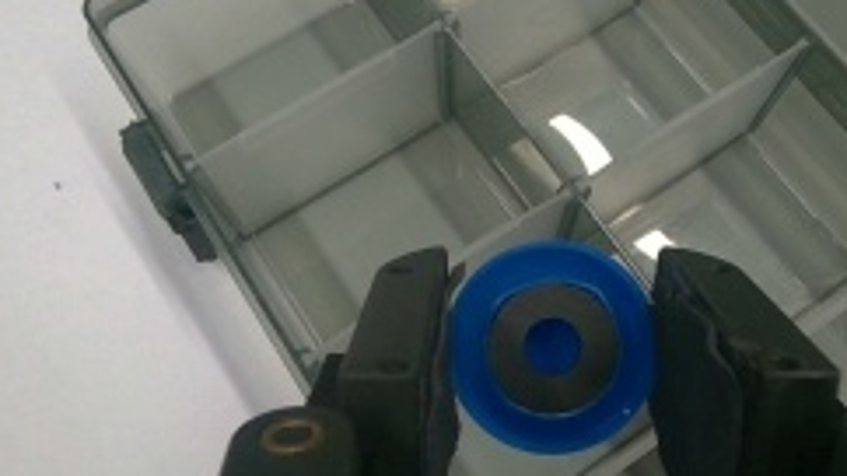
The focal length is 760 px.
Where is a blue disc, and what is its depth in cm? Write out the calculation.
Location: (544, 267)
Endpoints: (553, 243), (553, 453)
Size in the image = 453 - 243 = 210 px
Actual size ≈ 2.4 cm
Distance = focal length · actual size / size in the image = 760 · 2.4 / 210 = 8.7 cm
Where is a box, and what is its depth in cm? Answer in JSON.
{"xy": [827, 61], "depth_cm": 16.4}
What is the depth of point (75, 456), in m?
0.177
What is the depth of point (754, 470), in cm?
7.0
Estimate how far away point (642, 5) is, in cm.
21.4
